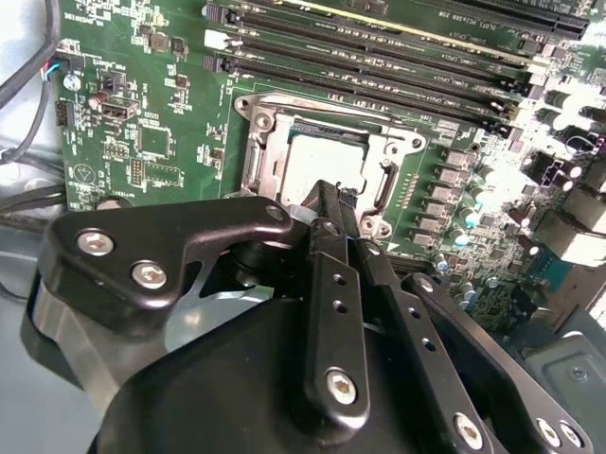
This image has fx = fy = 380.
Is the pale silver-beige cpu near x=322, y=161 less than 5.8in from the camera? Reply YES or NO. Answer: NO
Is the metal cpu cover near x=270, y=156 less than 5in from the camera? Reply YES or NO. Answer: NO
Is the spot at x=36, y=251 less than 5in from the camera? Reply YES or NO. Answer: NO
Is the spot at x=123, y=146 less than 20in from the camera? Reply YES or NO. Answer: YES
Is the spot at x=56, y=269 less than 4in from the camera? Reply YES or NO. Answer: YES
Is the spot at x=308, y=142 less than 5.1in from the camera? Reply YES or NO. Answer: NO
